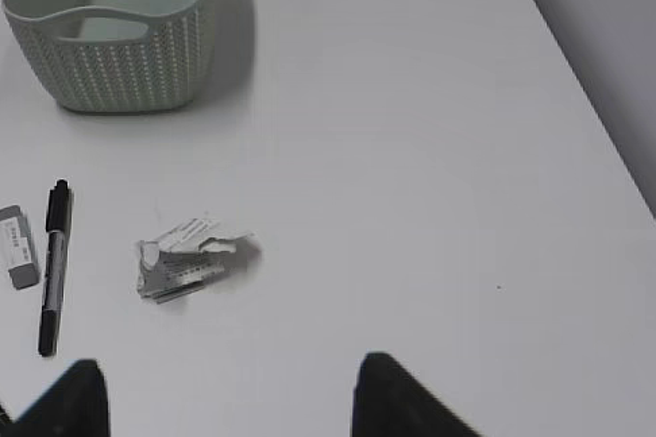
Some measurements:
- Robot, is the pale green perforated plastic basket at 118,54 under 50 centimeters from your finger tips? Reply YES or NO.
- YES
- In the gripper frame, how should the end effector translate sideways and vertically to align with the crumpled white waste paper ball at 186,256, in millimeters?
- The sideways and vertical offset from the gripper's axis to the crumpled white waste paper ball at 186,256 is 23 millimeters to the left and 89 millimeters down.
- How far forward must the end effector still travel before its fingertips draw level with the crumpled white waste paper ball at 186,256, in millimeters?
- Only counting the approach direction, the crumpled white waste paper ball at 186,256 is forward of the fingertip plane by 276 millimeters.
